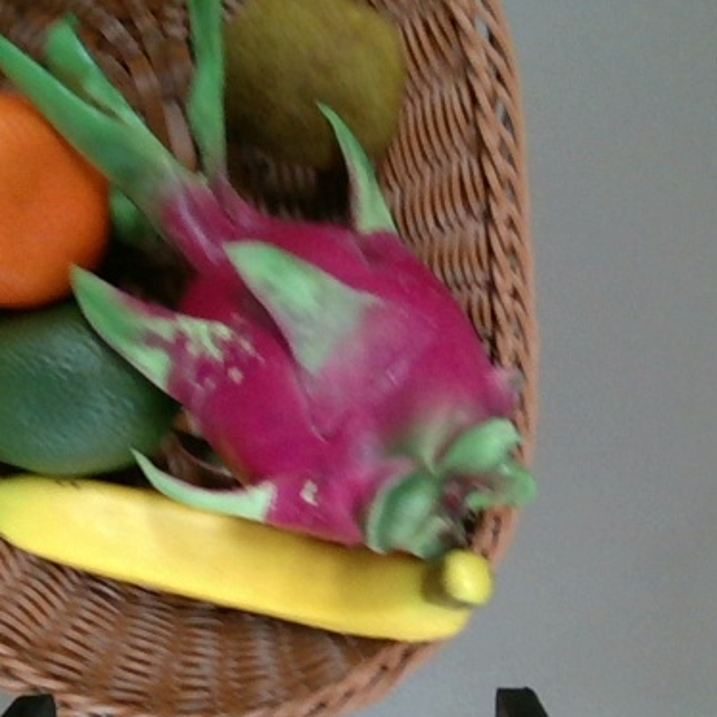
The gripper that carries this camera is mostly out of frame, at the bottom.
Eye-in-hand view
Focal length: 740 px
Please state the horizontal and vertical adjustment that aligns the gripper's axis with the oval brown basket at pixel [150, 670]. left 58 mm, then down 45 mm
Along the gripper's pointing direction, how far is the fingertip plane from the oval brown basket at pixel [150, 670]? 126 mm
